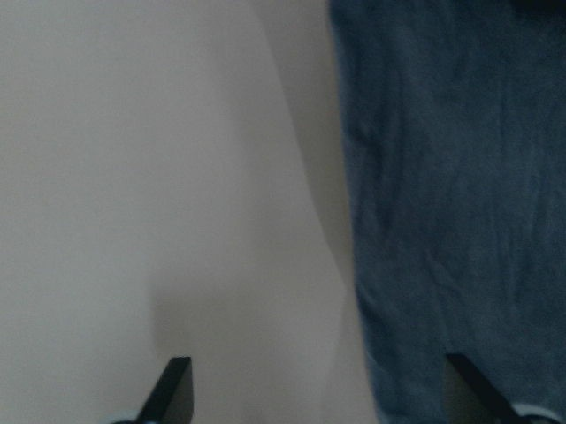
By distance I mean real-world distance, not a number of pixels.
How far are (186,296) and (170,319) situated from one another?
0.040ft

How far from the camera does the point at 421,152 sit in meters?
0.209

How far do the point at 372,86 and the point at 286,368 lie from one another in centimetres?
14.1

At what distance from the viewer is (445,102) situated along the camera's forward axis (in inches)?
8.39

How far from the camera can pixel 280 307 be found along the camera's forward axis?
20.5 cm

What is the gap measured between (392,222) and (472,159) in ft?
0.168

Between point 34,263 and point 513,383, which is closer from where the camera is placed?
point 34,263

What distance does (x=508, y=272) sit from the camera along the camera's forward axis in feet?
0.703

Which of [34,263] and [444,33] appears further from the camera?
[444,33]

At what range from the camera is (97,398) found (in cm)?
18.8

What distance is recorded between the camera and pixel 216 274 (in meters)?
0.202

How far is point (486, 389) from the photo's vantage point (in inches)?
4.38

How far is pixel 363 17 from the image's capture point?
20.7 centimetres

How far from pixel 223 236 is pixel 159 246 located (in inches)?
1.15

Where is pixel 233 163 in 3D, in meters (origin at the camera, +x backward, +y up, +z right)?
(-0.204, 0.022, -0.041)

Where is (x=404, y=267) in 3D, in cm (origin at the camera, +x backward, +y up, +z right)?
(-21.0, -2.7, 4.1)

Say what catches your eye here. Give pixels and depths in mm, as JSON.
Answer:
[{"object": "clothes", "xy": [450, 194], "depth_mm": 211}]
